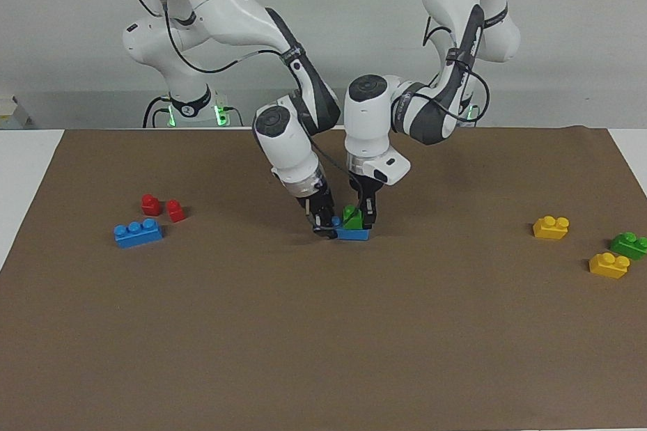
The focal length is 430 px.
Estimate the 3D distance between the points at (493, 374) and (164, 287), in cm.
71.2
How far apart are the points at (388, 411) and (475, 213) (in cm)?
52.4
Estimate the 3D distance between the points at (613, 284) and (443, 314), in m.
0.405
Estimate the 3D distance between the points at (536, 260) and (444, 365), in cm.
34.7
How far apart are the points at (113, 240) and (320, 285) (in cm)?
49.4
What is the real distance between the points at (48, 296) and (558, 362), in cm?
108.1
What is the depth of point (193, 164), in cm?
115.3
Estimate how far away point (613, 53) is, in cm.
182.4
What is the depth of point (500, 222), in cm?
105.7
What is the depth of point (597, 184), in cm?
114.2
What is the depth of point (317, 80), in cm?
84.2
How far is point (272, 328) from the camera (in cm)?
89.7
